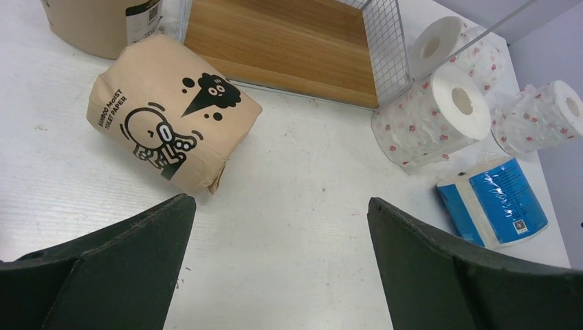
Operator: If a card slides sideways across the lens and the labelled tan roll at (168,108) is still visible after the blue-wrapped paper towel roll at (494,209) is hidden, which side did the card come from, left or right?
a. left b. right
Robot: b
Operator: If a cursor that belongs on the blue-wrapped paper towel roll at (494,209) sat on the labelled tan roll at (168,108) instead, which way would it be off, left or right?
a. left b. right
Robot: a
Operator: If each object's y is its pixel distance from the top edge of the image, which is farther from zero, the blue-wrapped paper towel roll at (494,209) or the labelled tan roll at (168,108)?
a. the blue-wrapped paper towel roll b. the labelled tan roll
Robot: a
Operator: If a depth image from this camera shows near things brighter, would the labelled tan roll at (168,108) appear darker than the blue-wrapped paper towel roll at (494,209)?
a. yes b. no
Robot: b
